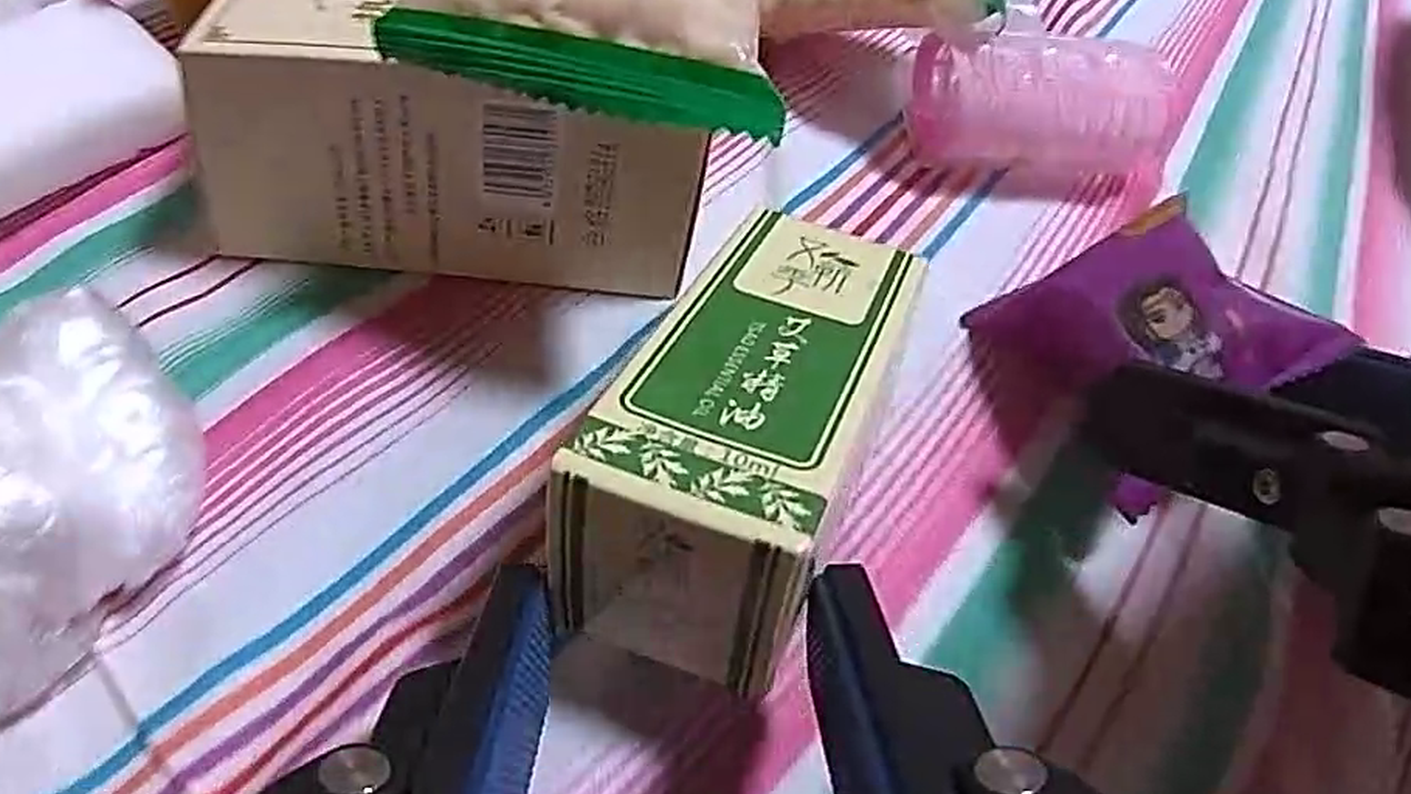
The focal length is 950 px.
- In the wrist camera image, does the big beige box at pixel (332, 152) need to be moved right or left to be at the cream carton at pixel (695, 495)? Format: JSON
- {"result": "right"}
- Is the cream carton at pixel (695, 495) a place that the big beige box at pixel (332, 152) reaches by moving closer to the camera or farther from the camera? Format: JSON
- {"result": "closer"}
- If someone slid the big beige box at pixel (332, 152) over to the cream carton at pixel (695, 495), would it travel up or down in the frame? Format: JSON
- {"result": "down"}
